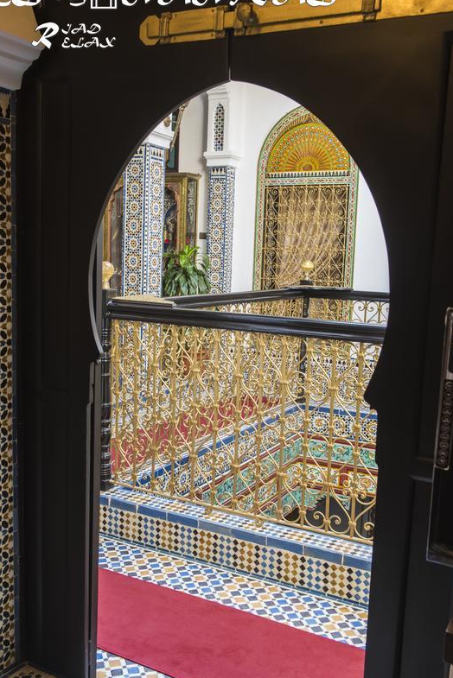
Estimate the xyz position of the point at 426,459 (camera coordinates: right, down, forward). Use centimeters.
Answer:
(53, 32, 185)

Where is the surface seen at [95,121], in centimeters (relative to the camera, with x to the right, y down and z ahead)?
(-43, -71, 225)

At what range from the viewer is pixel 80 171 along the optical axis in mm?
2304

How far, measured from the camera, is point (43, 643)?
8.50 feet

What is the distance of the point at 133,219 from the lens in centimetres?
753

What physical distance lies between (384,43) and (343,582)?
98.1 inches

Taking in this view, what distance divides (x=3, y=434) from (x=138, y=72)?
4.35 feet

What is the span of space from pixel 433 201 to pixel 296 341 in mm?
4406

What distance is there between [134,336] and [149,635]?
69.8 inches

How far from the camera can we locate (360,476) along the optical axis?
362 centimetres

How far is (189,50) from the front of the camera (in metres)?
2.08

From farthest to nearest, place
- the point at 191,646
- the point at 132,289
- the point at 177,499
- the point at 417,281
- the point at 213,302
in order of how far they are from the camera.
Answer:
the point at 132,289 → the point at 213,302 → the point at 177,499 → the point at 191,646 → the point at 417,281

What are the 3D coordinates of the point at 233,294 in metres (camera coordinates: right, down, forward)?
(0.06, -0.38, 5.90)

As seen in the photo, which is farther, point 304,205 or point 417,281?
point 304,205

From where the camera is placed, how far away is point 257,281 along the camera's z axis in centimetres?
995

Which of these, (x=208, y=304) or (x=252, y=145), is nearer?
(x=208, y=304)

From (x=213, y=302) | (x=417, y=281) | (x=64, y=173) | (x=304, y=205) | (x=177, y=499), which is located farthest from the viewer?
(x=304, y=205)

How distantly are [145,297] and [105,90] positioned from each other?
2.90 metres

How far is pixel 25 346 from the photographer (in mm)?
2519

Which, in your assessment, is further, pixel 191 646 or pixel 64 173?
pixel 191 646

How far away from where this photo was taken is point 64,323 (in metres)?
2.42

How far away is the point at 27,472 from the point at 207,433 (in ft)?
9.25

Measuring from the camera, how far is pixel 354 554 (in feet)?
10.9
